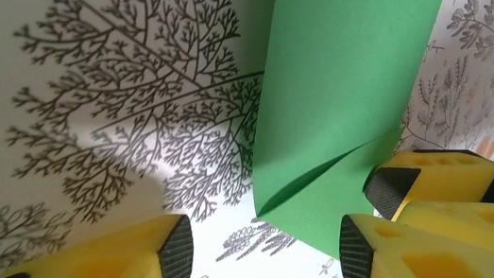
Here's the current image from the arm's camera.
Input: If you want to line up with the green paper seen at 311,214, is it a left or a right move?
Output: Relative to my fingers, the green paper seen at 311,214 is on my right.
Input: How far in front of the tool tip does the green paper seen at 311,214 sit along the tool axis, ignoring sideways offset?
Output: The axial distance from the jaws to the green paper seen at 311,214 is 3.7cm.
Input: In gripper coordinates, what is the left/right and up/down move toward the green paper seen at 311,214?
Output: The sideways and vertical offset from the gripper's axis to the green paper seen at 311,214 is 1.8cm to the right and 3.0cm down.
